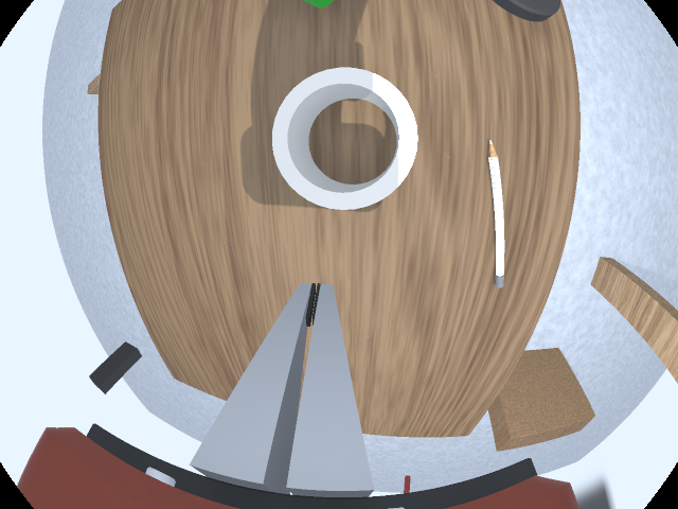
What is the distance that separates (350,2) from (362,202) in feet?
0.626

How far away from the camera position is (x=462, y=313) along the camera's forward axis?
235 mm

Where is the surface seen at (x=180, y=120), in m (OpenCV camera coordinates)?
(-0.179, -0.151, 0.210)

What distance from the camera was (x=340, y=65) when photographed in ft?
0.550

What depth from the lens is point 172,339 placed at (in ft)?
1.224

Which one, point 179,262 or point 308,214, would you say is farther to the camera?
point 179,262

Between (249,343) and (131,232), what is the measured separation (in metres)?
0.256

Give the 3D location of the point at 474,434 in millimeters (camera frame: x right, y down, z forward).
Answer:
(1197, 1591, 1551)

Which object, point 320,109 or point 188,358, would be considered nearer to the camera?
point 320,109

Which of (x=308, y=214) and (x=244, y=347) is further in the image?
(x=244, y=347)

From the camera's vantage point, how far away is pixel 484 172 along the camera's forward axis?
0.589ft

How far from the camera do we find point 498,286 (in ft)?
0.679

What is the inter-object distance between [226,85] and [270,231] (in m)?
0.161

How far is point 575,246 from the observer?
850mm

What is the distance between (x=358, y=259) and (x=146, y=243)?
0.312 metres

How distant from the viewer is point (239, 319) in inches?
11.88

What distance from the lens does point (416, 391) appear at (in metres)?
0.295
